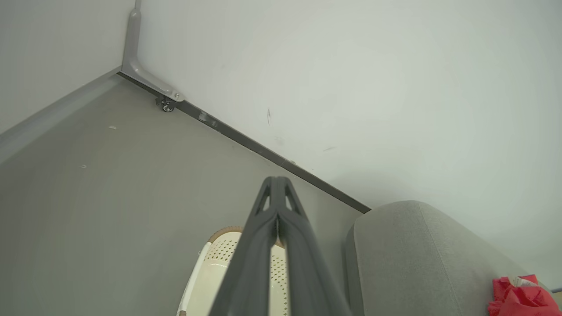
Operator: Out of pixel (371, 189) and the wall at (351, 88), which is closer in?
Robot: wall at (351, 88)
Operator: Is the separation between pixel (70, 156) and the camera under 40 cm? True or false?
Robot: false
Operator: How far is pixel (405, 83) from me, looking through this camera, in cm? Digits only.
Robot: 66.4
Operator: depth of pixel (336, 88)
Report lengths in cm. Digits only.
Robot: 71.0
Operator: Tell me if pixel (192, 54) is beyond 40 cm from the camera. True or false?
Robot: true
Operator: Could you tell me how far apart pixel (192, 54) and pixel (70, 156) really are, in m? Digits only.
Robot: 0.461
